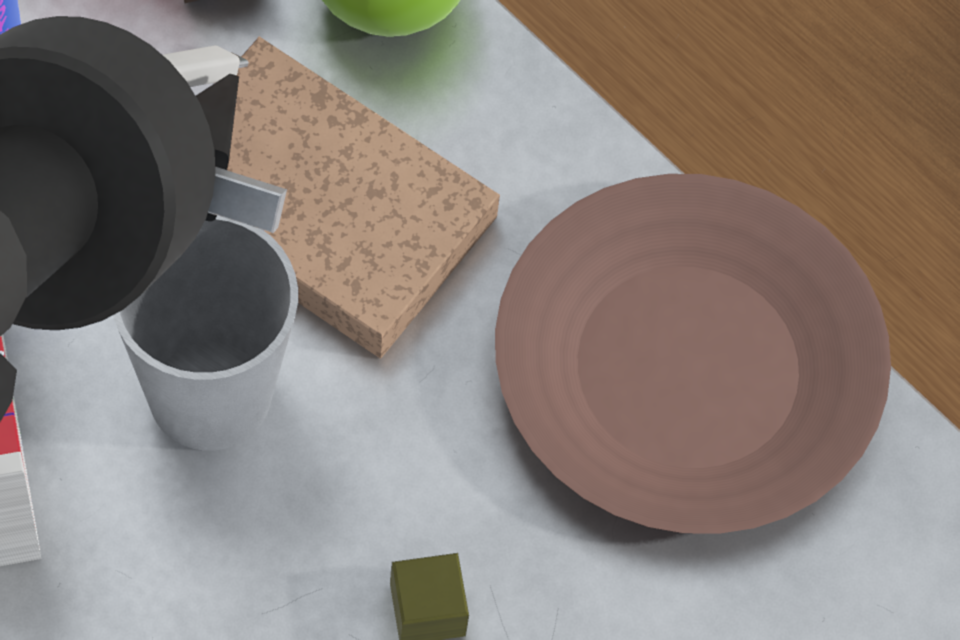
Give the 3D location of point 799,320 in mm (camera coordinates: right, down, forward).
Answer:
(141, 0, 1328)

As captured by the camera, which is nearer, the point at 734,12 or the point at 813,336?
the point at 813,336

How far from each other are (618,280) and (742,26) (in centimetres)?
121.0

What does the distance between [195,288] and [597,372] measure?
0.593ft

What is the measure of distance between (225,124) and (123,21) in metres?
0.520

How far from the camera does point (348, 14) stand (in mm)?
1350

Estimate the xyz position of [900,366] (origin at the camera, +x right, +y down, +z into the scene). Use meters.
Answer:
(0.334, 0.037, 2.382)

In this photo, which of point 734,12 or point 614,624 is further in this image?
point 734,12

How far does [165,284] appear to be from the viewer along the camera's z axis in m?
1.260

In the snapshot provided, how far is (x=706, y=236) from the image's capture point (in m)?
1.340

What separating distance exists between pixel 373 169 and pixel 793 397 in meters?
0.211

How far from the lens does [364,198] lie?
1.323m

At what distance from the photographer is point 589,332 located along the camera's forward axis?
132.2 centimetres

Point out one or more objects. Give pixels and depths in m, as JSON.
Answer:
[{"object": "cube", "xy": [429, 598], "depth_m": 1.238}, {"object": "cup", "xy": [213, 332], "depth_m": 1.303}]

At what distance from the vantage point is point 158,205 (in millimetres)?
808

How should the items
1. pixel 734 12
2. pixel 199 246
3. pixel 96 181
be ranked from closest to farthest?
pixel 96 181
pixel 199 246
pixel 734 12

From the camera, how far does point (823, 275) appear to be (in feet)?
4.357

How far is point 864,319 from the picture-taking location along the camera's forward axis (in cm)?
131.6
